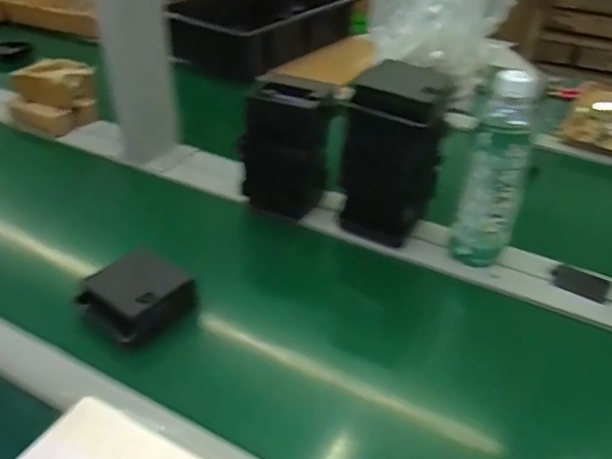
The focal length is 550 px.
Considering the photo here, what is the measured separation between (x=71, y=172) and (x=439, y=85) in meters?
0.781

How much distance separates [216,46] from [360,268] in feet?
1.921

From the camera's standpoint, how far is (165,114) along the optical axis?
84.8 centimetres

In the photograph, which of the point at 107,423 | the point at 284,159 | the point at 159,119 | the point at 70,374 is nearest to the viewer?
the point at 107,423

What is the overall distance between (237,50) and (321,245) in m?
0.550

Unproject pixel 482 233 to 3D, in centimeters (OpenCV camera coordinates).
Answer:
(19.6, 0.4, 61.1)

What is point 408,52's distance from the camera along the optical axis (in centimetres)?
106.4

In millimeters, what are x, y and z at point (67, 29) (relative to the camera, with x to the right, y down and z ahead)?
(-596, -500, 1401)

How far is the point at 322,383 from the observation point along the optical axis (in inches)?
36.43

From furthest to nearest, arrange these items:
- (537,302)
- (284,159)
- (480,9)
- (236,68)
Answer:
(236,68) → (480,9) → (284,159) → (537,302)

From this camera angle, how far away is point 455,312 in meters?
0.740

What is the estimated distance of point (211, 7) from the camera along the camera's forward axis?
3.824ft

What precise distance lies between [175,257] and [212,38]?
42.8 centimetres

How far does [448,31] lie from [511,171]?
57.4cm

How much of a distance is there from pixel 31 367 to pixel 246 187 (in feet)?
1.082

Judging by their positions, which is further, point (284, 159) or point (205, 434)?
point (284, 159)

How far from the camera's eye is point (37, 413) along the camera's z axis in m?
0.503

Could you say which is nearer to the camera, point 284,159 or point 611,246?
point 284,159

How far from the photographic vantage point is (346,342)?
782mm

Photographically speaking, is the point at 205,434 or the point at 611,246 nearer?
the point at 205,434

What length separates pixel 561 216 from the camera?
1076mm

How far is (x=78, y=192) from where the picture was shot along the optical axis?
109.9 centimetres

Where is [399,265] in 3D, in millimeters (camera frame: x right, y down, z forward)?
(122, 48, 726)
